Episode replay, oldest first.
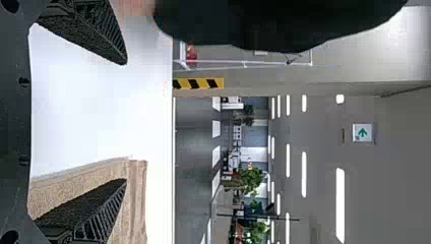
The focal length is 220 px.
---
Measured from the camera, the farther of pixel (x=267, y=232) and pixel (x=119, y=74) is pixel (x=267, y=232).
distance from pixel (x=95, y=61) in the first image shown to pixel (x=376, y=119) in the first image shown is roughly 3.4m
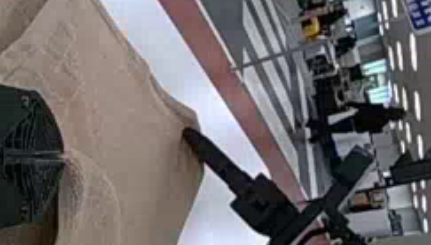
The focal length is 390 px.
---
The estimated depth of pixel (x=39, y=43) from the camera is 0.3m.
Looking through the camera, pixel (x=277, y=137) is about 4.9m away.
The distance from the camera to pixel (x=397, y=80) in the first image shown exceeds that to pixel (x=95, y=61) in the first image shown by 1.6m.
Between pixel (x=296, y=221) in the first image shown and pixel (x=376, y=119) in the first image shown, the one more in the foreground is pixel (x=376, y=119) in the first image shown.
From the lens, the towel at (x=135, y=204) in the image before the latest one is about 0.4m away.
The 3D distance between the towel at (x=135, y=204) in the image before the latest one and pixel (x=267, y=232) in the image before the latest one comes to 10.8m.
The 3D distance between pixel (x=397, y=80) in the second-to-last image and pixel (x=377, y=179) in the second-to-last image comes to 1.5m.
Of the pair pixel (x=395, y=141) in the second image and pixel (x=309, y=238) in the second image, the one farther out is pixel (x=395, y=141) in the second image.
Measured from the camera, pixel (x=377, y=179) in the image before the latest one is 2.8m away.
